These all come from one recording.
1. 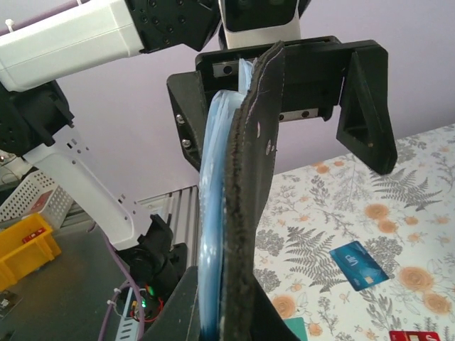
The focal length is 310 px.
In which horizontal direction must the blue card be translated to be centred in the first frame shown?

Left

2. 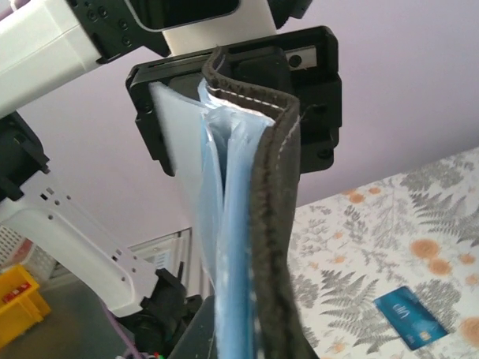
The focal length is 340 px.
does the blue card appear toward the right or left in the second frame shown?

Right

